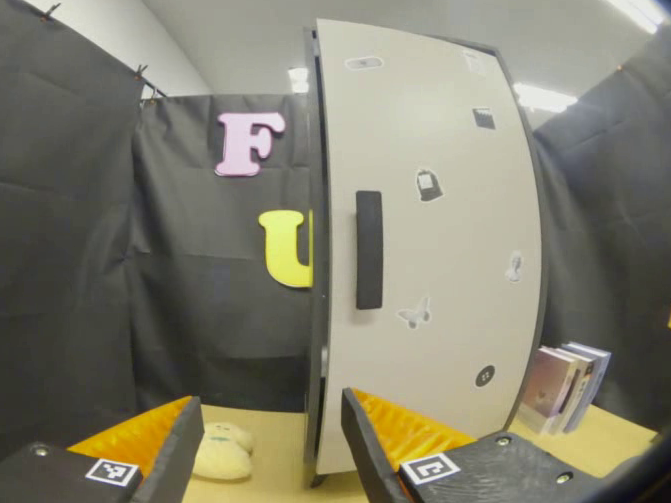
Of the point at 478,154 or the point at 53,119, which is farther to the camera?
the point at 53,119

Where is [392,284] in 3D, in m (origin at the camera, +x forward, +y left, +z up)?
(0.483, -0.088, -0.057)

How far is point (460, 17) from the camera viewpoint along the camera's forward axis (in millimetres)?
1752

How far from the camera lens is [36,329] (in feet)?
1.954

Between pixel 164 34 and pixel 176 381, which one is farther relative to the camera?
pixel 164 34

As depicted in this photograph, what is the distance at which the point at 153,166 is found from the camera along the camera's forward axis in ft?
3.752

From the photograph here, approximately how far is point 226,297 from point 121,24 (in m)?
2.583

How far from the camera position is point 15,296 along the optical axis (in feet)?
1.765

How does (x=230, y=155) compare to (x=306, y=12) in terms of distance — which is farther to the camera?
(x=306, y=12)

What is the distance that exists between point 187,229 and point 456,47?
113.1 cm

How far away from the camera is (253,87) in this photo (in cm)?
342.2

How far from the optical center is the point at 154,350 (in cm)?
103.5

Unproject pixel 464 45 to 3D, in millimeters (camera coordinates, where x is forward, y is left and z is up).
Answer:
(524, -322, 489)

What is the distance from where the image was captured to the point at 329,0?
1914 millimetres

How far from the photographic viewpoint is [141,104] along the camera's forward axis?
121.7 cm

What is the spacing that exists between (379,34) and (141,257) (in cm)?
114.7

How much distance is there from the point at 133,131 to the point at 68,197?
569 millimetres

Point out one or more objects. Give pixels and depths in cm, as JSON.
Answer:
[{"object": "cream plush toy", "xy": [222, 455], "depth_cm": 52.1}]
